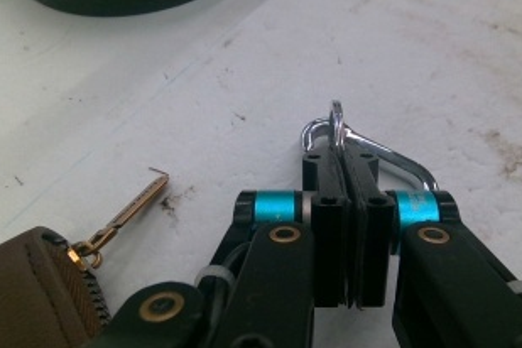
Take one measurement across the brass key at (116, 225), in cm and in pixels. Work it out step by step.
Actual size ≈ 3.9 cm
Opposite edges: (76, 264), (168, 177)
Size in the image = √((168 − 76)² + (264 − 177)²) = 127 px
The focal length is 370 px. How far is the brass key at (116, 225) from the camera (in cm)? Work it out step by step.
Depth = focal length × actual size / size in the image = 370 × 3.9 / 127 = 11.4 cm
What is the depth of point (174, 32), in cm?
16.3
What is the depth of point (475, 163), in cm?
12.4
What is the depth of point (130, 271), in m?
0.11
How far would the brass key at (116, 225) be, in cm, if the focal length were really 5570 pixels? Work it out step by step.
Depth = focal length × actual size / size in the image = 5570 × 3.9 / 127 = 171.0 cm
